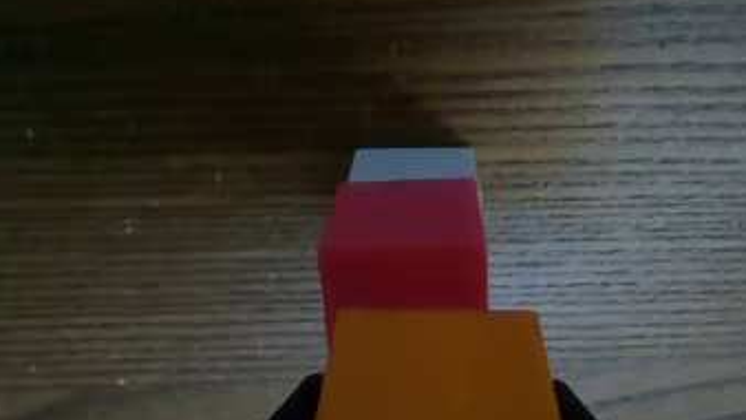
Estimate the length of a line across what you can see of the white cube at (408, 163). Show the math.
Physical span ≈ 2.5 cm
Edges: (351, 165), (475, 162)
Span in pixels = sqrt((475 - 351)^2 + (165 - 162)^2) = 124 px
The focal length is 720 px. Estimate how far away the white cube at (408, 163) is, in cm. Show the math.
Depth = focal length * physical span / span in pixels = 720 * 2.5 / 124 = 14.5 cm
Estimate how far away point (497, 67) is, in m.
0.152
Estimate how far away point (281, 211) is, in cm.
16.2
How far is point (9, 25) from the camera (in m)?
0.149
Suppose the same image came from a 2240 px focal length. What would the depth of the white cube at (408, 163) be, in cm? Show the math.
Depth = focal length * physical span / span in pixels = 2240 * 2.5 / 124 = 45.2 cm
